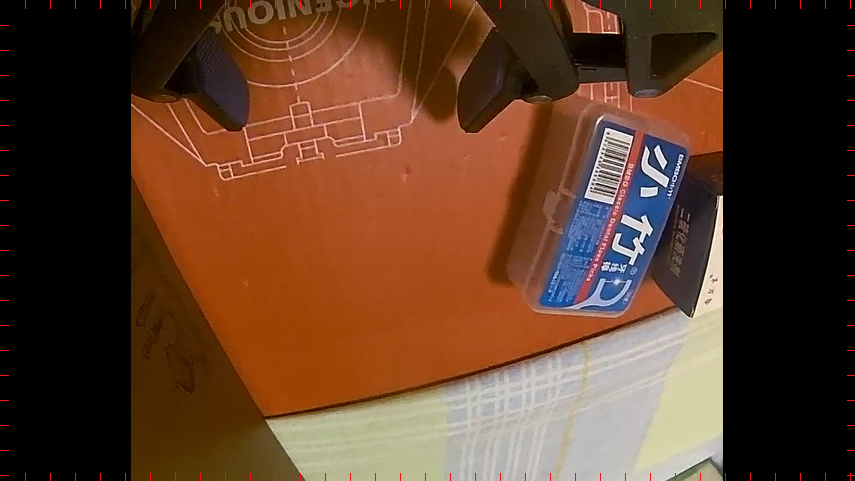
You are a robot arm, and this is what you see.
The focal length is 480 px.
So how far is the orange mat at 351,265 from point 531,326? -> Around 9.3cm, point to point.
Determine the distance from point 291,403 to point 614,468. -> Straight line: 23.3cm.
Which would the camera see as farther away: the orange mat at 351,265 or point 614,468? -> Point 614,468 lies farther out.
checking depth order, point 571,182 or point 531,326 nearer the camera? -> The closer one is point 571,182.
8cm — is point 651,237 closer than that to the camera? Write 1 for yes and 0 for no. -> 0
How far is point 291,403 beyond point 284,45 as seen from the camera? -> About 6.5cm.
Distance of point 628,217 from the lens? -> That's 17.7cm.
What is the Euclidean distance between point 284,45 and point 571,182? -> Close to 11.1cm.
